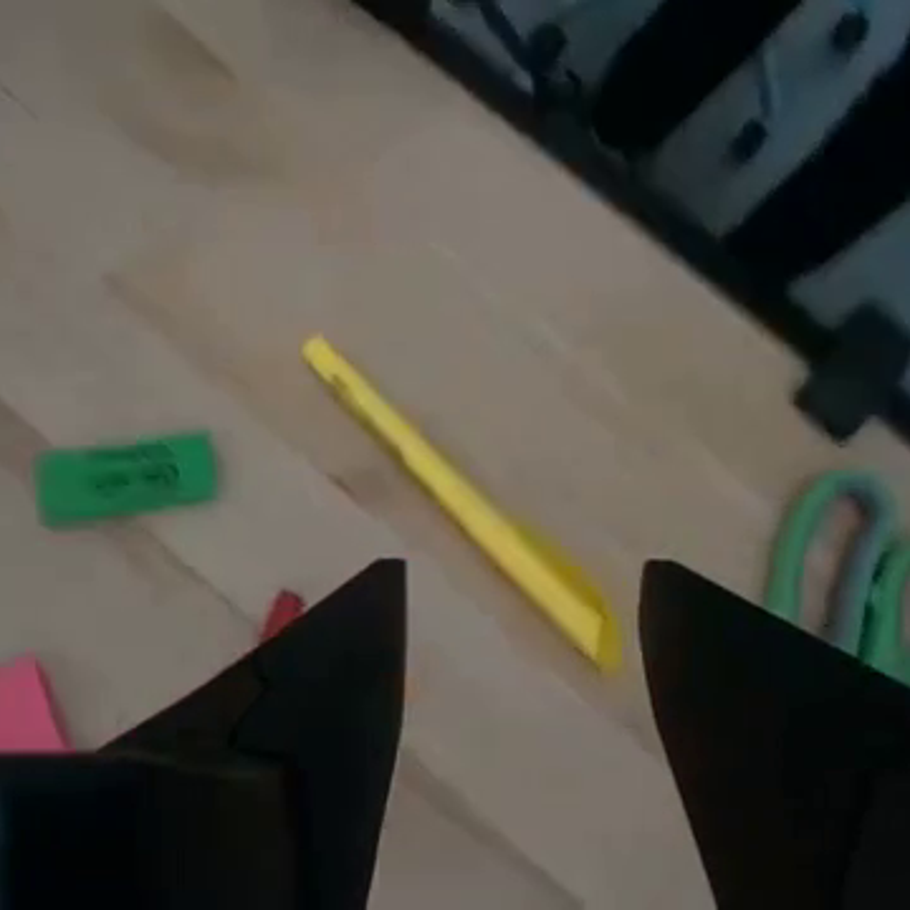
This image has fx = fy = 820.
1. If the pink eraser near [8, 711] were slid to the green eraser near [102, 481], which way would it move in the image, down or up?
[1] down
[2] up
[2] up
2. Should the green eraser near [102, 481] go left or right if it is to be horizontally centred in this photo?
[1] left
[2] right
[2] right
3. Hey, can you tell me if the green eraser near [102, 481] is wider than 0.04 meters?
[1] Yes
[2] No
[2] No
